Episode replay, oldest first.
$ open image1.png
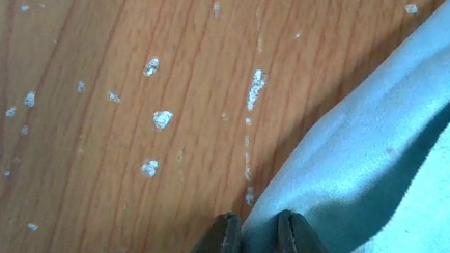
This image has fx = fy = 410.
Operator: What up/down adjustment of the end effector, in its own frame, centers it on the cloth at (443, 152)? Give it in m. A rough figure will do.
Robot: up: 0.02 m
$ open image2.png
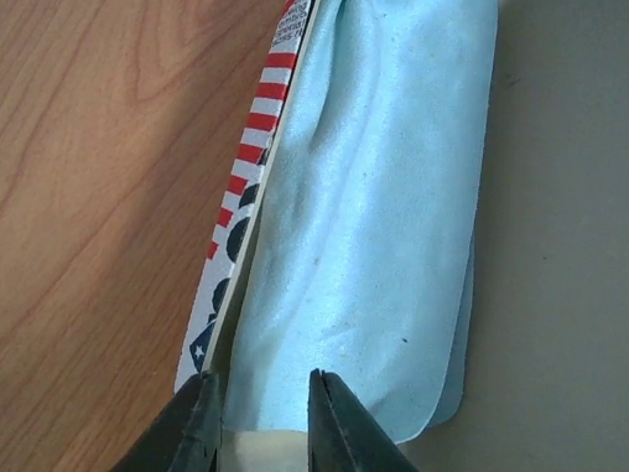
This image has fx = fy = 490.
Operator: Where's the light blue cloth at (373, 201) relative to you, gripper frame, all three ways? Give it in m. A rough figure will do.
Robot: right: 0.03 m; up: 0.03 m; forward: 0.04 m
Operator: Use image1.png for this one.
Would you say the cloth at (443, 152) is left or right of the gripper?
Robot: right
